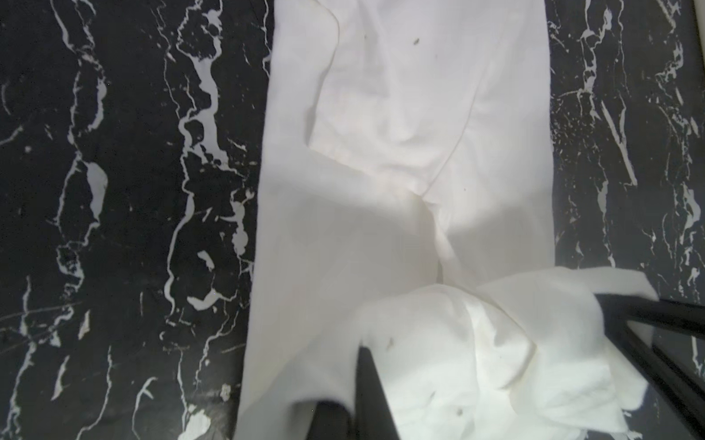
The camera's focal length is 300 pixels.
What is the depth value of the surface at (195, 246)? Round it. Spell it out. Answer: sixteen centimetres
What's the 3D distance the surface at (629, 195) to the surface at (224, 29)? Round it. Spell it out. Answer: thirty-five centimetres
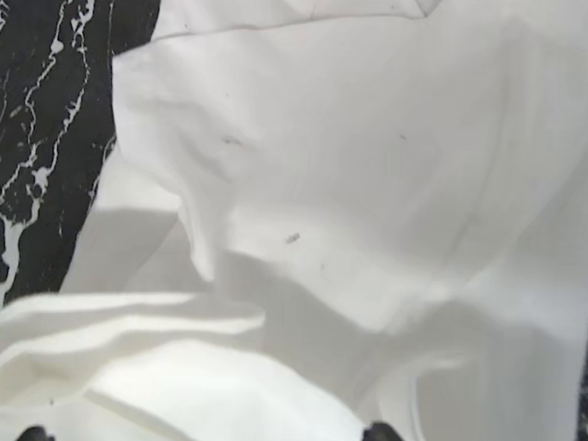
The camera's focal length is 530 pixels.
What is the depth value of the shirt seen at (376, 122)? Round it. Spell it out. Answer: twenty-five centimetres
What's the 3D distance the shirt seen at (376, 122) to the surface at (557, 146)? Round it. Spell it out. Answer: seven centimetres
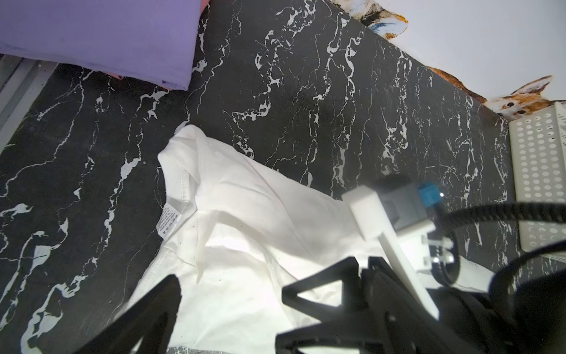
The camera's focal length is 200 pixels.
What is the depth value of the surface at (87, 239)? Round it. Spell it out. Answer: twenty-one centimetres
What's the 3D distance the surface at (135, 273) to the folded lavender t-shirt seen at (100, 37)? Round it. Spell it out. Answer: twenty-four centimetres
